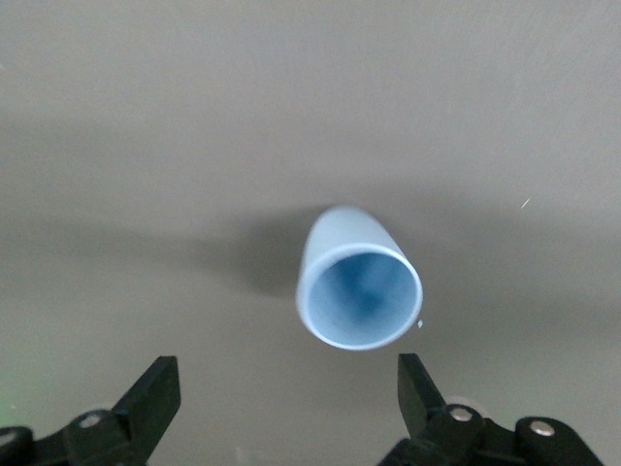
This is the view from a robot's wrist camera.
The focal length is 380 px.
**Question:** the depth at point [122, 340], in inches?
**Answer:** 14.5in

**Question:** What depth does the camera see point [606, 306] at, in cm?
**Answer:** 37.0cm

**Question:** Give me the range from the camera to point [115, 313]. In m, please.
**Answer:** 0.355m

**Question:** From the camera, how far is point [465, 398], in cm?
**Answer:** 41.2cm

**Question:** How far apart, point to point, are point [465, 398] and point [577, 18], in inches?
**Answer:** 14.4in

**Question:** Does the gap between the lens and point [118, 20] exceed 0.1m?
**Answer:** yep

